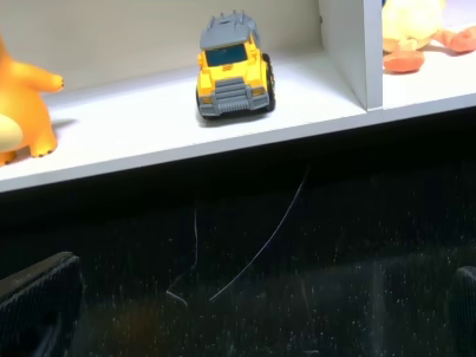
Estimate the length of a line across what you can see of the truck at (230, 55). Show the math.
Actual span: about 8.7 cm
Opposite edges: (226, 14), (238, 115)
Span in the image = sqrt((238 - 226)^2 + (115 - 14)^2) = 102 px
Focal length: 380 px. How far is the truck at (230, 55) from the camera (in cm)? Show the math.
Depth = focal length * actual span / span in the image = 380 * 8.7 / 102 = 32.4 cm
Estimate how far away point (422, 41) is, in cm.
34.2
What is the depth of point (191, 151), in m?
0.305
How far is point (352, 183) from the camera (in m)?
0.366
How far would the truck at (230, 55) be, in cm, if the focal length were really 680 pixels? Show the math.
Depth = focal length * actual span / span in the image = 680 * 8.7 / 102 = 58.0 cm
